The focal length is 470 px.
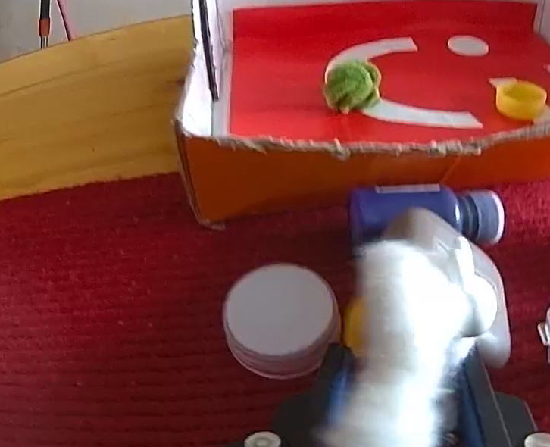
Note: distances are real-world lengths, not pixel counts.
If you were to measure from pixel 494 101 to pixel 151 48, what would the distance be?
11.26 inches

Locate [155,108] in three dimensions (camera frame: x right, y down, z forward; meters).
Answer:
(-0.081, -0.074, 0.293)

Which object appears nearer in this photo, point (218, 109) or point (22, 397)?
point (22, 397)

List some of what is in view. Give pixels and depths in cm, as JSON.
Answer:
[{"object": "white fluffy toy", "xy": [394, 397], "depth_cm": 8.6}, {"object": "wooden table", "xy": [45, 109], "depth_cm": 32.5}]

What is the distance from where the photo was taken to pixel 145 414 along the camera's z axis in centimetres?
14.0

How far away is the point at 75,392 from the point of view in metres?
0.148

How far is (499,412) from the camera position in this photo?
0.078 m

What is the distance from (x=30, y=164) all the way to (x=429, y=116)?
0.807 ft

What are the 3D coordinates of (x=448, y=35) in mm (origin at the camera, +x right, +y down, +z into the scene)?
(131, -154, 332)

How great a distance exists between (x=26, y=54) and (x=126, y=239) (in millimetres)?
390

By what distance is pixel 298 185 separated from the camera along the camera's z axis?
17.8 cm

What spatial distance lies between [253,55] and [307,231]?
0.184 meters

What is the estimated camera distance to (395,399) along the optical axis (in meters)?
0.085

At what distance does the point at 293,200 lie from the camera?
189 millimetres

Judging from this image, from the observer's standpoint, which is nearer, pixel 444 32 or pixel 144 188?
pixel 144 188

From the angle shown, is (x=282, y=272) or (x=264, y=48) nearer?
(x=282, y=272)

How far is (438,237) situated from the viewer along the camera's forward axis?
128mm

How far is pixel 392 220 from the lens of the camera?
15.1 cm
